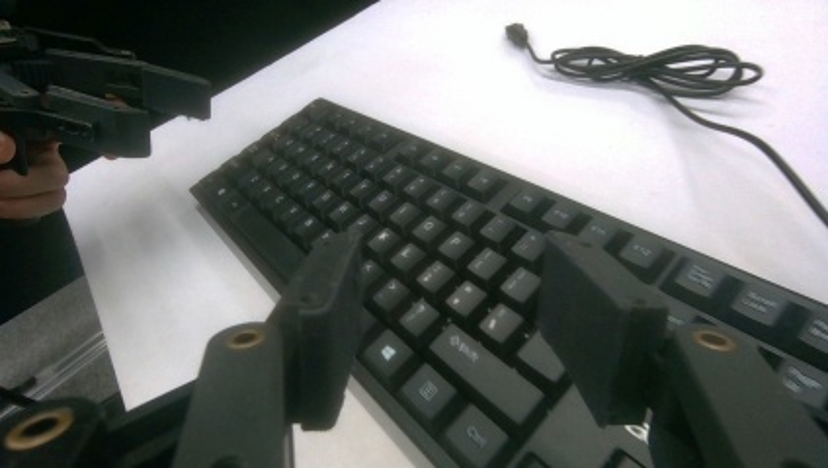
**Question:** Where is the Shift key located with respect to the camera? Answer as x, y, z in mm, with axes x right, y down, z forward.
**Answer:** (32, 56, 149)

